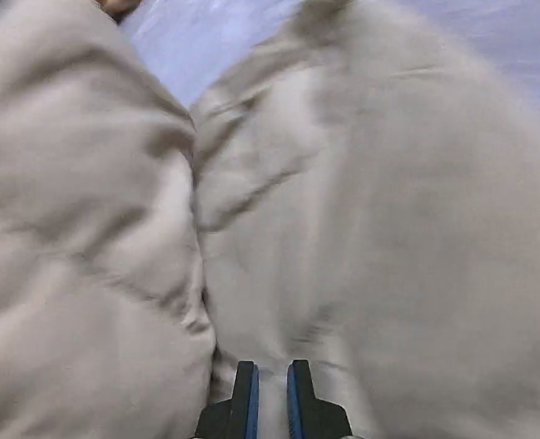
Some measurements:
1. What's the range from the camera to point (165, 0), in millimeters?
426 millimeters.
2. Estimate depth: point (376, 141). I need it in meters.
0.14 meters.
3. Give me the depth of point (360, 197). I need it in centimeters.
14 centimeters.
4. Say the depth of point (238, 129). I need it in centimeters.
18 centimeters.
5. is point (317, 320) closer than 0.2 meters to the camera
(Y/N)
Y.
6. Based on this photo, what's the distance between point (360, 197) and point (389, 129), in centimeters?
3 centimeters.
